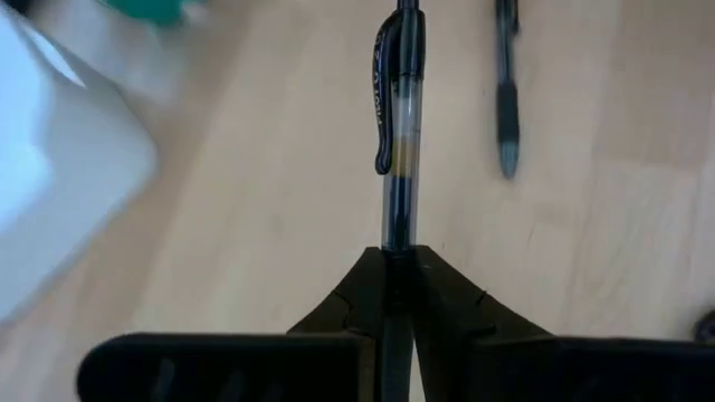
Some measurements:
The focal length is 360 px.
nearer of the surface at (604, 268) and the surface at (247, 258): The surface at (604, 268)
nearer of the surface at (570, 286) and the surface at (391, 289): The surface at (391, 289)
nearer of the surface at (577, 294) and the surface at (590, 38): The surface at (577, 294)
estimated 3D distance, the surface at (604, 268) to the surface at (247, 258): 189mm
the surface at (547, 296) camera depth: 171mm
